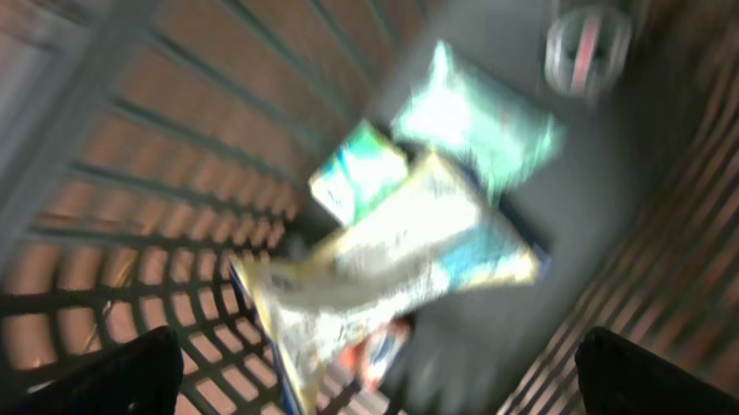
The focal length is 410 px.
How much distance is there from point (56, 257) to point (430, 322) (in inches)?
10.39

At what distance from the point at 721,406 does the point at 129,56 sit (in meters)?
0.219

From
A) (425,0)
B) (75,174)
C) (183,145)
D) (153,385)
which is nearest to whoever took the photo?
(153,385)

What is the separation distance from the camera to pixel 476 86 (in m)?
0.355

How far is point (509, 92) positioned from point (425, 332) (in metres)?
0.217

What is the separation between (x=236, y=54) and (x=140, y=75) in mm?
54

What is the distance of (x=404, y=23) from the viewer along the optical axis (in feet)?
1.092

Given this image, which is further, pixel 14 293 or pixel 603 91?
pixel 603 91

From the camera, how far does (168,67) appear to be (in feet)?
0.641

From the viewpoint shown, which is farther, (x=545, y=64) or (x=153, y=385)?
(x=545, y=64)

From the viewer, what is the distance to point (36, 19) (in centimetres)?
15.6

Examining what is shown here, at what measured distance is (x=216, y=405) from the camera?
0.260m

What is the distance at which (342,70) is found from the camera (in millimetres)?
305

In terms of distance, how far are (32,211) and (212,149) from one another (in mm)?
92

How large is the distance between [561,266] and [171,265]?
28.9cm

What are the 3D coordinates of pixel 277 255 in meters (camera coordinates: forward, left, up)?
(0.371, 0.083, -0.043)

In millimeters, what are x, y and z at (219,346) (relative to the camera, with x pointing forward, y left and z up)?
(299, 109, -101)

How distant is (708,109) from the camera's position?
28.3 cm

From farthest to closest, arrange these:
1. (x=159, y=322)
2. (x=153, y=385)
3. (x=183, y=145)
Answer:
(x=159, y=322) > (x=183, y=145) > (x=153, y=385)

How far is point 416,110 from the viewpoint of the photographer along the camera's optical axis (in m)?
0.368

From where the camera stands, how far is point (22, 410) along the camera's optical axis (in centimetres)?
6.3

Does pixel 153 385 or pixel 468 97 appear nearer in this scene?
pixel 153 385

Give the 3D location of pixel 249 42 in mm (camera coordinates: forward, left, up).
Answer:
(226, 66, 91)
